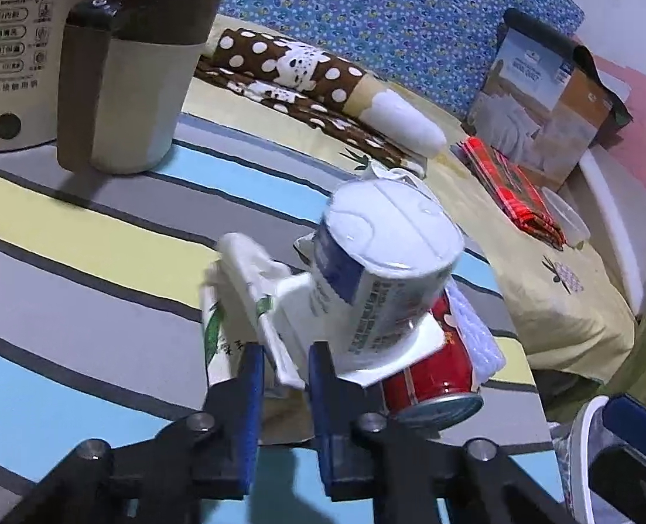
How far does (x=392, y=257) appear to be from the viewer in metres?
0.10

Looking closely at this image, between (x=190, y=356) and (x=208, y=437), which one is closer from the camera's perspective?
(x=208, y=437)

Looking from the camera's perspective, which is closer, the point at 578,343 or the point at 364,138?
the point at 364,138

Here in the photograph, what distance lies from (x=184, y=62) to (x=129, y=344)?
15.7 centimetres

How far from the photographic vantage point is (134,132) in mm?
188

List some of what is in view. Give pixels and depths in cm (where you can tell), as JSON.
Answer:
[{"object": "kettle", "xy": [18, 48], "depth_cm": 12.8}, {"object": "white foam net", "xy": [478, 335]}, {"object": "brown-lidded mug", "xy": [129, 72], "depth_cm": 15.4}, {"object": "striped table", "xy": [0, 259], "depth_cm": 12.5}, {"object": "upturned yogurt cup", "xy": [381, 276], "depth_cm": 9.9}, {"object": "crumpled white wrapper", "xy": [255, 312], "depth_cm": 12.6}]

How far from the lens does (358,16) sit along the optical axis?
41.10 inches

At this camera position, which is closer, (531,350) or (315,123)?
(315,123)

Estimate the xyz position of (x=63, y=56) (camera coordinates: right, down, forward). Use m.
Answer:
(-0.114, -0.094, 0.111)

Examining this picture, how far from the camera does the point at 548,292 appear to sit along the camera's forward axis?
59.4 cm

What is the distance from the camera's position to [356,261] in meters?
0.10

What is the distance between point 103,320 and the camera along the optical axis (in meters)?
0.14

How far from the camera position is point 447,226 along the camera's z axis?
0.370ft

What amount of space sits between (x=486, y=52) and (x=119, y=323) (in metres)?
1.51

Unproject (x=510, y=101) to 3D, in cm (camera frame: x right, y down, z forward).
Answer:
(67.4, -55.8, 106.2)

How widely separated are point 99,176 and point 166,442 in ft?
0.63

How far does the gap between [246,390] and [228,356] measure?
55 mm

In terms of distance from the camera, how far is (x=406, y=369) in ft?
0.48
